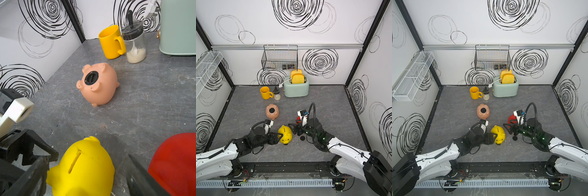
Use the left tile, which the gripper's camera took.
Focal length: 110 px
If the end effector travels 40 centimeters straight along where it's pointed, does it stop short of the black plug located at (91, 77)? Answer yes or no.
Answer: No
Does the black plug located at (91, 77) sit on the left-hand side of the gripper in this picture? Answer yes or no.
Answer: No
